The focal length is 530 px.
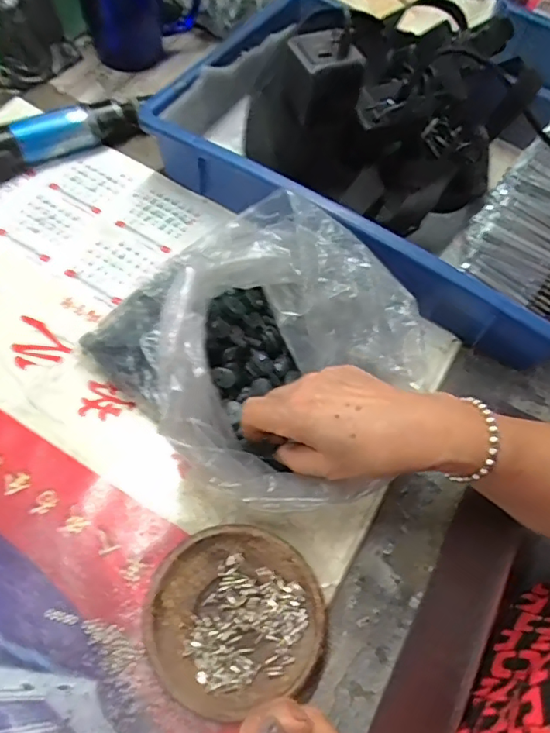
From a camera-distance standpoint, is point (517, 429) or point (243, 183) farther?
point (243, 183)

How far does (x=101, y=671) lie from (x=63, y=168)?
0.446 m

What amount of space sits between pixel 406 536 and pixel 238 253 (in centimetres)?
24.1

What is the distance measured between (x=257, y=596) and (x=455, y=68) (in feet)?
1.584

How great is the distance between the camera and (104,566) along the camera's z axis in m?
0.365

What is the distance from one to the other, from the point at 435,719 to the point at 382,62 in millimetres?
702

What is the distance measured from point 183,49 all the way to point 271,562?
58.9 centimetres

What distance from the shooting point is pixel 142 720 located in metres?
0.327

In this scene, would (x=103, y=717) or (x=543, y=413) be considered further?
(x=543, y=413)

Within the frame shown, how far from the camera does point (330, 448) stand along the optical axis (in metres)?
0.329

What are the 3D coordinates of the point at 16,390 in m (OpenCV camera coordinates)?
(-0.206, 0.019, 0.420)

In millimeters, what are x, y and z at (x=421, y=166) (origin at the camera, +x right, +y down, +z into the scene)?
(142, -193, 506)

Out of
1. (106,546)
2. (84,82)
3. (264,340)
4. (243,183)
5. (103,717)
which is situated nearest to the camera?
(103,717)

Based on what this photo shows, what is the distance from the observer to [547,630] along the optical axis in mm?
378

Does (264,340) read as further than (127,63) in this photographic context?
No

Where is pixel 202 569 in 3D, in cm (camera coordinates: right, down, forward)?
(-5.0, 14.0, 36.2)

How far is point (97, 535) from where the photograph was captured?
374 millimetres

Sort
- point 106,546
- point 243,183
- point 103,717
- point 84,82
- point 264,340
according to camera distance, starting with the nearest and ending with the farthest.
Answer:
point 103,717 < point 106,546 < point 264,340 < point 243,183 < point 84,82

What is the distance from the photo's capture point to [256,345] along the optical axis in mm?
418

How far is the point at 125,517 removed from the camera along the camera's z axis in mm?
382

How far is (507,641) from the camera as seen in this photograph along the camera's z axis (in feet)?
1.251

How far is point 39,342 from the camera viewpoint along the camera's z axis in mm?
441

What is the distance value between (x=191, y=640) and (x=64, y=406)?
200 mm
